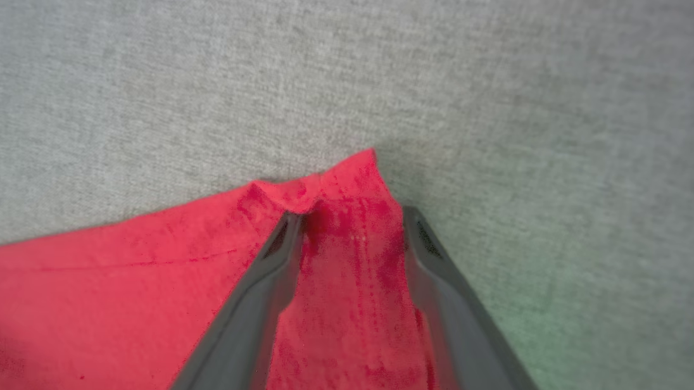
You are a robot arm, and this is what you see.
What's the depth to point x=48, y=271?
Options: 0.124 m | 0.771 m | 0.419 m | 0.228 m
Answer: 0.124 m
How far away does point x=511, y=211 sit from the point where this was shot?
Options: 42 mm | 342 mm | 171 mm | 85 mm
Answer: 85 mm
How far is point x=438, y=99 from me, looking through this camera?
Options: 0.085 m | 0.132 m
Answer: 0.085 m
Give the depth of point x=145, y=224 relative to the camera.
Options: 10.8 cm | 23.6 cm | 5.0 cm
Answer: 10.8 cm
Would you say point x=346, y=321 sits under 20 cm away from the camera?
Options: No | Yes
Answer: Yes
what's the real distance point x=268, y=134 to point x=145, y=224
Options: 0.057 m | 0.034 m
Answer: 0.057 m
